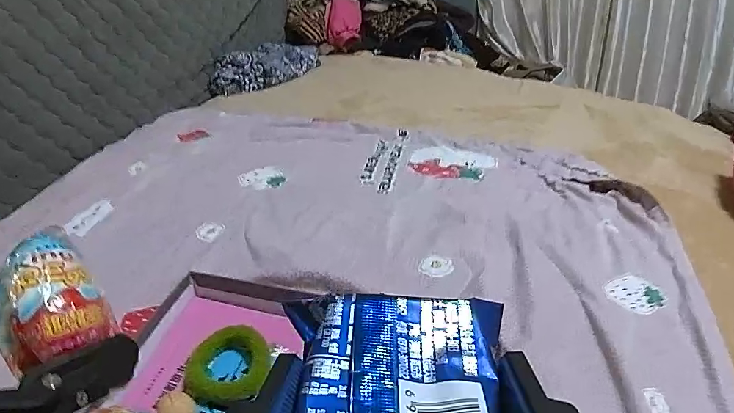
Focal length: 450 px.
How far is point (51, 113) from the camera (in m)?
0.63
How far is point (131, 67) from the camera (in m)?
0.82
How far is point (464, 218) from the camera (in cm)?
56.0
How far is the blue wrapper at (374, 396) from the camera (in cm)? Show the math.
Physical size ~ 4.6 cm
Opposite edges: (300, 393), (497, 401)
Size in pixels = sqrt((497 - 300)**2 + (401 - 393)**2) = 197 px
Depth = focal length * physical size / size in pixels = 450 * 4.6 / 197 = 10.5 cm
